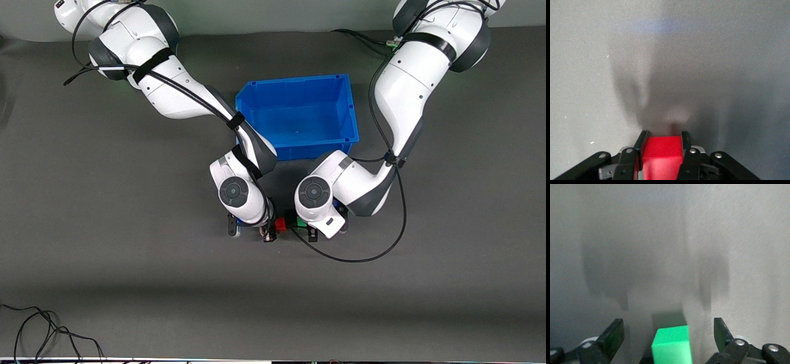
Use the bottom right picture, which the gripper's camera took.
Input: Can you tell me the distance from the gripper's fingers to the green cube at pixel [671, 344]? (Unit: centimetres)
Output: 2.7 cm.
